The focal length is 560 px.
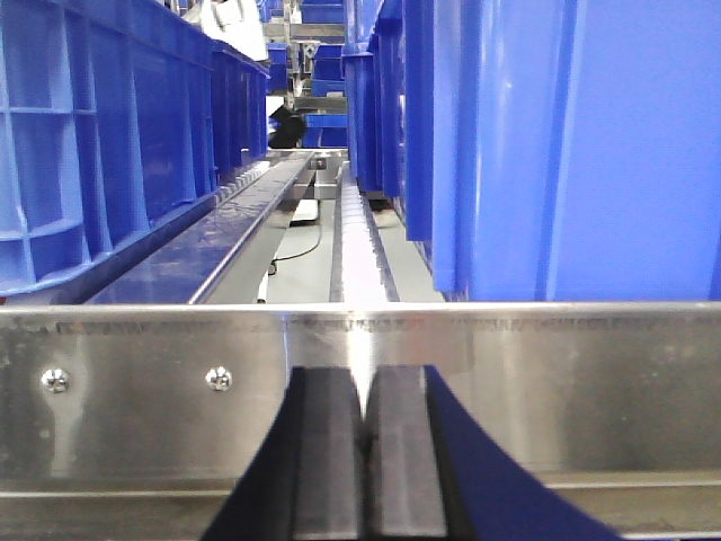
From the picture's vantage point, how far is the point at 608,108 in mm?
199

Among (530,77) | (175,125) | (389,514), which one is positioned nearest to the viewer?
(389,514)

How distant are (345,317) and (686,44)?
0.156 m

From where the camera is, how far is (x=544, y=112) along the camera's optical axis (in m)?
0.200

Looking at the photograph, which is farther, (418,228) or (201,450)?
(418,228)

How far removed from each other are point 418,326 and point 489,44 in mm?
109

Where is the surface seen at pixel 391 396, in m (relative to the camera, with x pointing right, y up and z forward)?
(0.006, -0.025, 0.098)

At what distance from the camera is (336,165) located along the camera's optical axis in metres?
1.038

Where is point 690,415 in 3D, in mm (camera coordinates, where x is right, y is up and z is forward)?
(125, -62, 213)

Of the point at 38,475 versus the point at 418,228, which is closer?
the point at 38,475

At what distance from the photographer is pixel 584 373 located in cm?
22.0

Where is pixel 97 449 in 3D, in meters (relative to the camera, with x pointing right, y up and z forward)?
(-0.096, -0.072, 0.206)

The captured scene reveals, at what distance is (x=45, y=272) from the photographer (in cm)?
24.8

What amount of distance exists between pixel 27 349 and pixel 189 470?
7.7 centimetres

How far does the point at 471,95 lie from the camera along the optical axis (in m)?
0.205

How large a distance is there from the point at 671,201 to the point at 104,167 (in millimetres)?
273

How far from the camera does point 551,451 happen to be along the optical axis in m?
0.211

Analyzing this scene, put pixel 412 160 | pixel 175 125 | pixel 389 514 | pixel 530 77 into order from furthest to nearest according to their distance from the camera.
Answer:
1. pixel 175 125
2. pixel 412 160
3. pixel 530 77
4. pixel 389 514

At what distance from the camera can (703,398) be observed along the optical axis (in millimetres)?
216

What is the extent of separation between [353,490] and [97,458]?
0.166 metres

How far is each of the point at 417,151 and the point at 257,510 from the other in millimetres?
257

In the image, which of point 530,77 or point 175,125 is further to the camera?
point 175,125

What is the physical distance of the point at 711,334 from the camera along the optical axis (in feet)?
0.745
